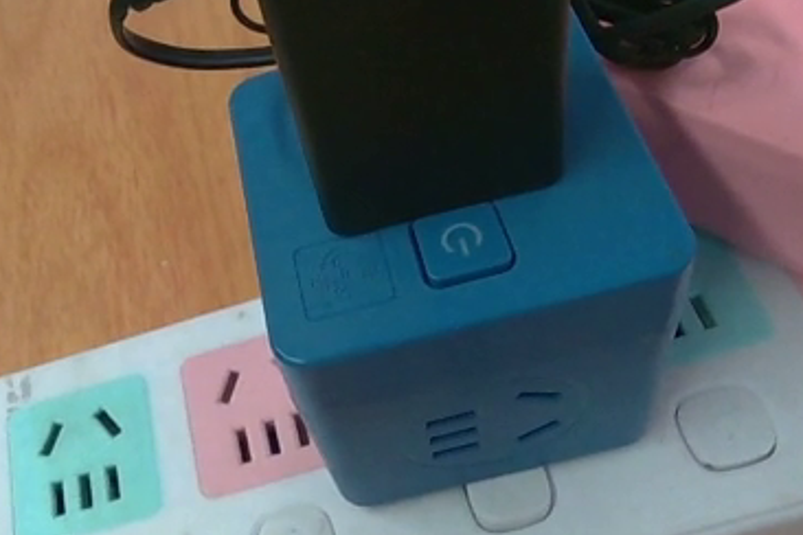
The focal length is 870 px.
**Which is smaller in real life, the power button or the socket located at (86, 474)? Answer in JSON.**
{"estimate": "power button"}

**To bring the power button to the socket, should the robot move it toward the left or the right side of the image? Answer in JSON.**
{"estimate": "left"}

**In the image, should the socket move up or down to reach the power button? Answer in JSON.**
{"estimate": "up"}

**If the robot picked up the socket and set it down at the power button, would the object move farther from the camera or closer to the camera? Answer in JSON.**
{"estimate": "closer"}

